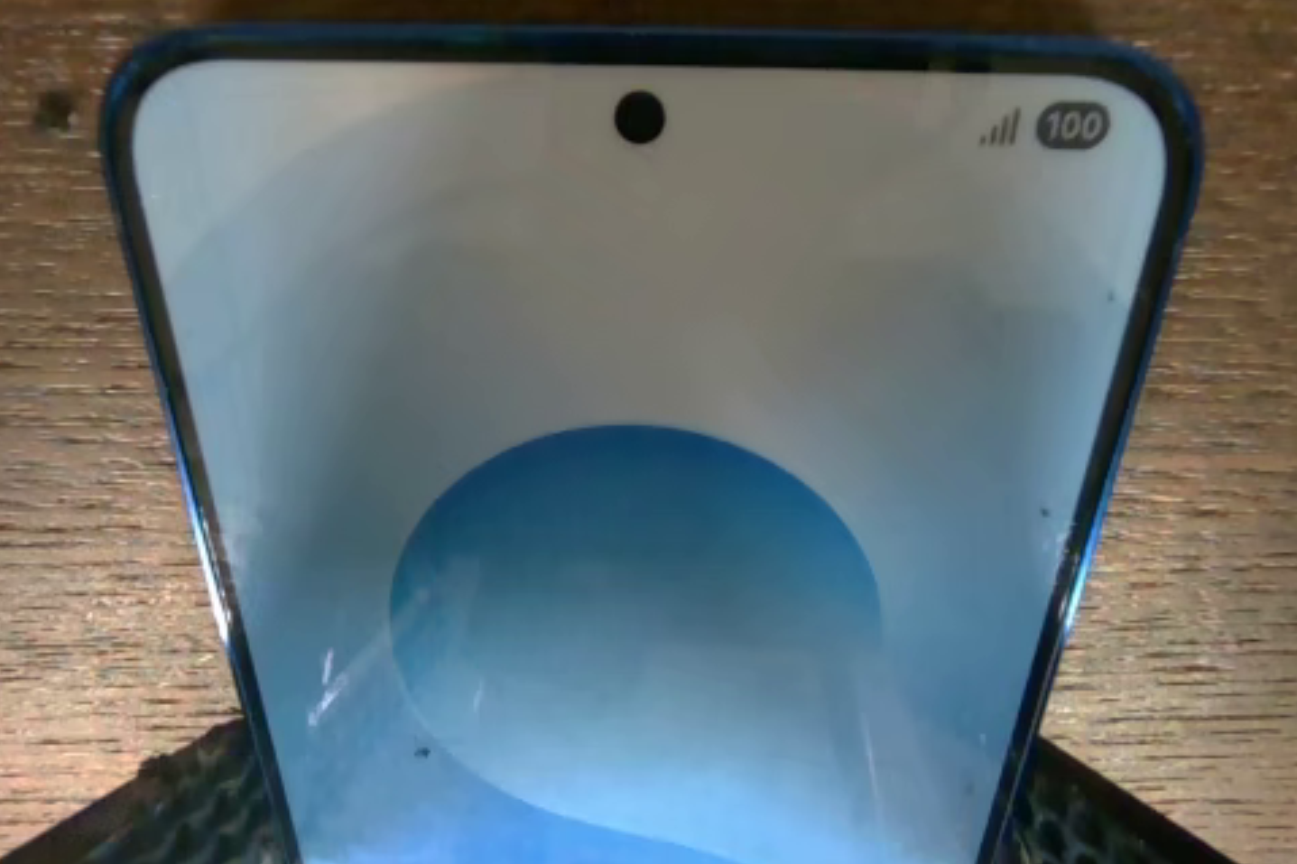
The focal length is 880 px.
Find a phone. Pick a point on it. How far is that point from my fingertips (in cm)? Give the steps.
Where the fingertips would meet: pixel (644, 775), depth ≈ 9.5 cm
Phone: pixel (648, 318), depth ≈ 6.3 cm
Ahead = object depth − fingertip depth = 6.3 − 9.5 = -3.2 cm
Right of the fingertips ≈ 0.1 cm
Down from the fingertips ≈ -4.4 cm
Distance = √(ahead² + right² + down²) = √((-3.2)² + 0.1² + (-4.4)²) = 5.4 cm
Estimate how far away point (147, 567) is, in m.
0.088
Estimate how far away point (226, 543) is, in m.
0.074
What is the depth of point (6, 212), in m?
0.072
